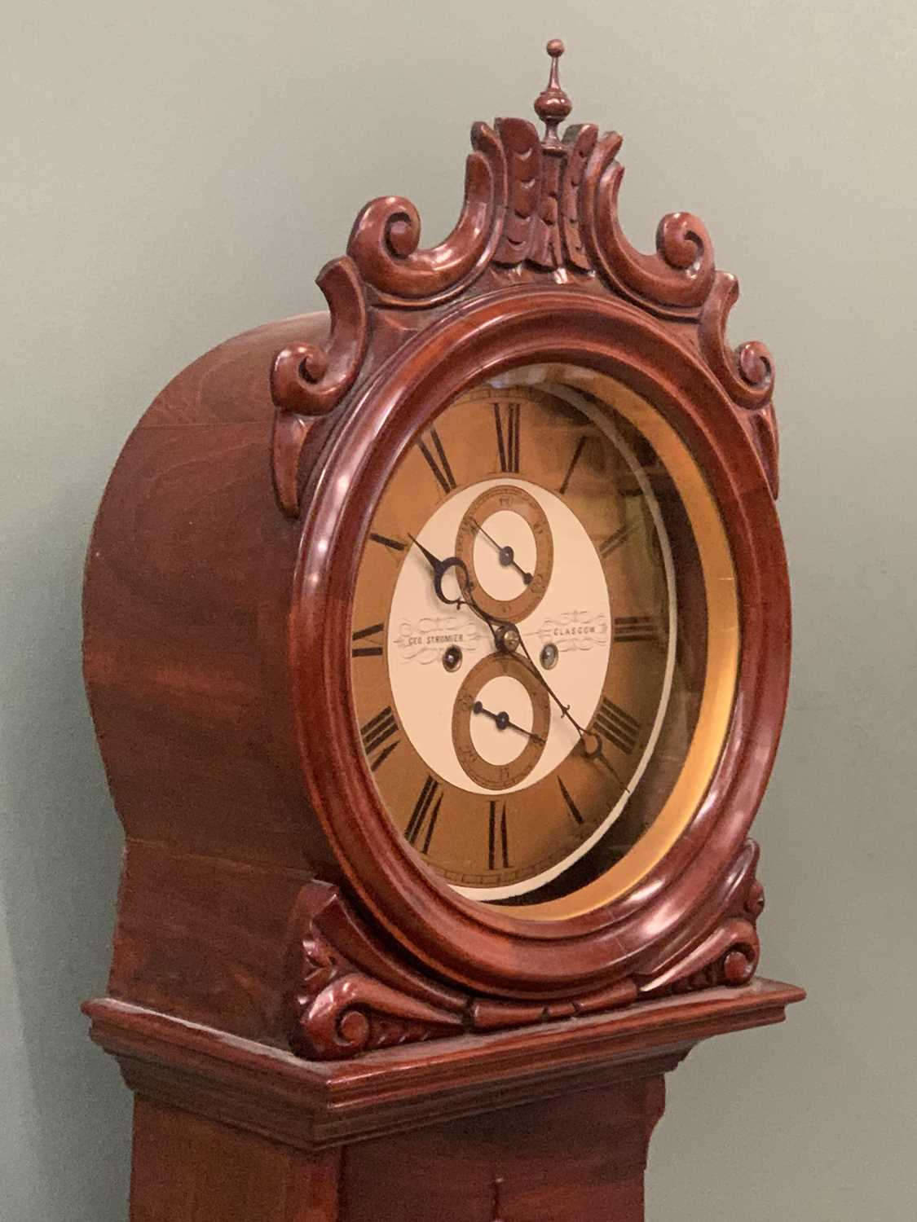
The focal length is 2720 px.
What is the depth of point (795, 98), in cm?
205.4
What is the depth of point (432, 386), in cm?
153.4
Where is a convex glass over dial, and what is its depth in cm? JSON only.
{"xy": [531, 635], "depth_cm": 164.8}
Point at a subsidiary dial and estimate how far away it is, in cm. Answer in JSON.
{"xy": [505, 551], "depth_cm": 163.2}
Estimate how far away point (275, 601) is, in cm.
149.4
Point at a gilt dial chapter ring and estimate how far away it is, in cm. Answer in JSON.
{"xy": [500, 721], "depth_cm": 163.6}
